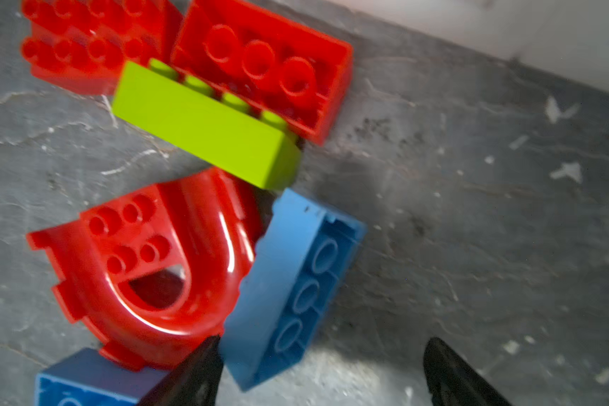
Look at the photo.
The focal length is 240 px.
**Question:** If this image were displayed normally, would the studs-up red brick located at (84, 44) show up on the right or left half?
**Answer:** Left

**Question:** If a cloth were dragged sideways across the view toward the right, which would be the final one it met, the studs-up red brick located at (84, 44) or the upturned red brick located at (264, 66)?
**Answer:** The upturned red brick

